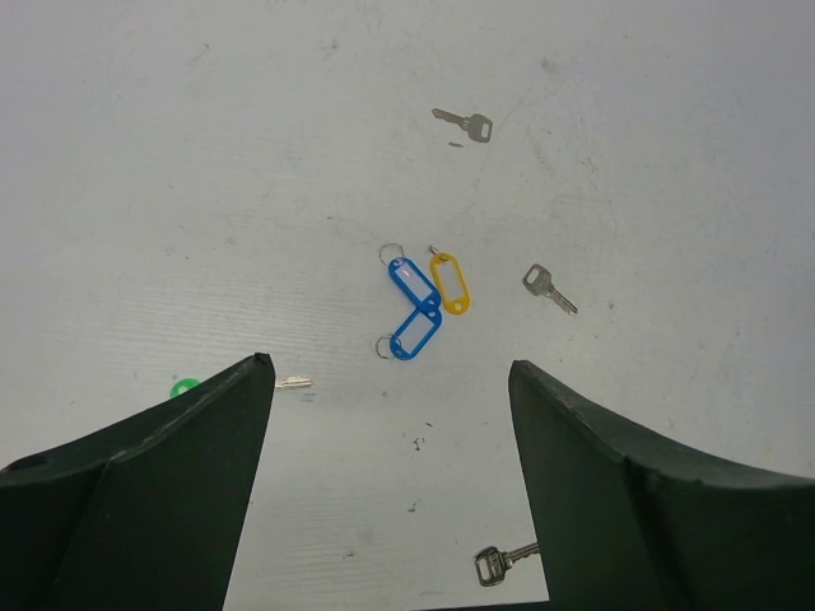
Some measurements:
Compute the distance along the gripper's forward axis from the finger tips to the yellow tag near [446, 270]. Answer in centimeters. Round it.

19cm

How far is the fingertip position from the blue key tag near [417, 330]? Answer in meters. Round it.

0.22m

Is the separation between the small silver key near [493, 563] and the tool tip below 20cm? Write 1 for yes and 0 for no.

0

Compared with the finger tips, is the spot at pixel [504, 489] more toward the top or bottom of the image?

bottom

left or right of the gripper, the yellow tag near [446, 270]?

right

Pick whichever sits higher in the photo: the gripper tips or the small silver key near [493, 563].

the gripper tips

